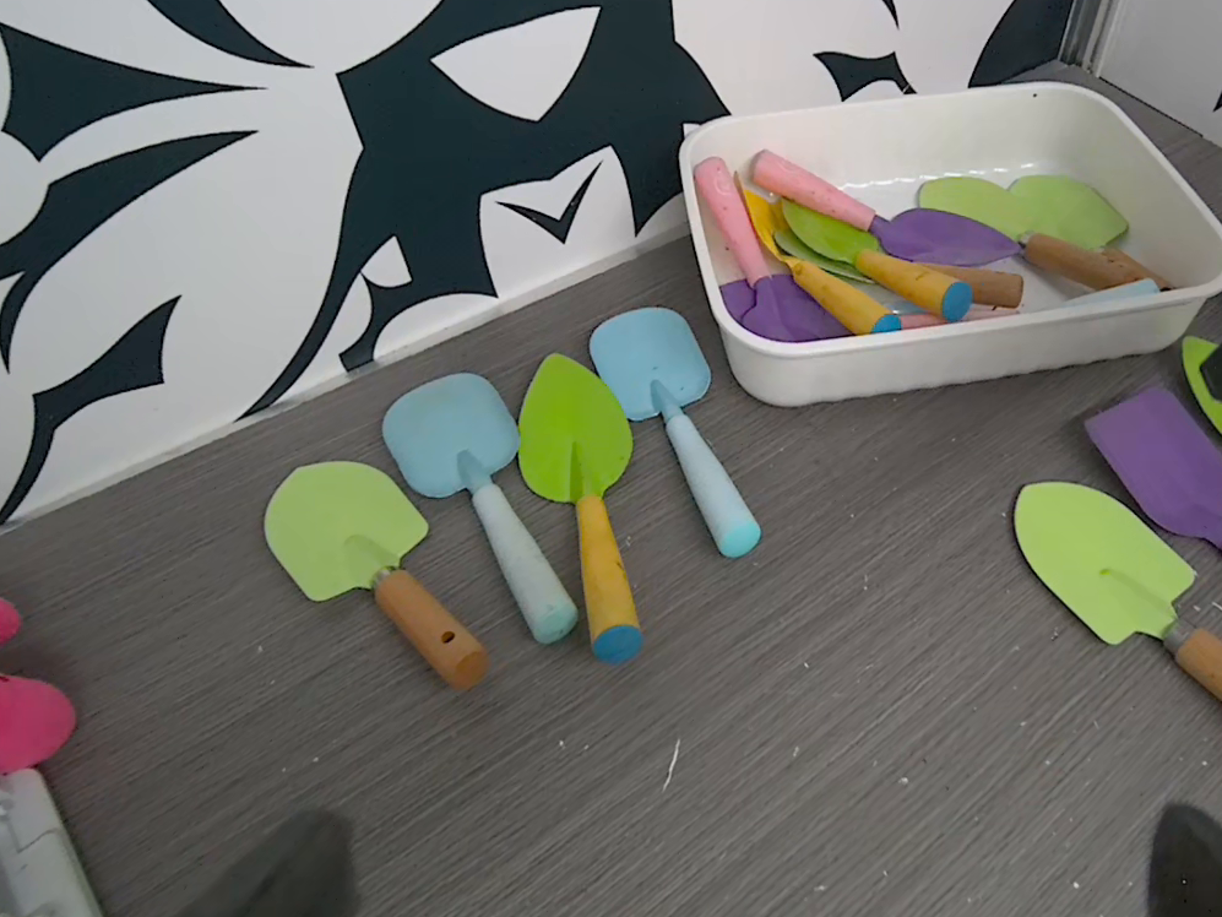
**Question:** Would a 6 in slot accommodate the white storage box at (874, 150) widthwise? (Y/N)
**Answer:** N

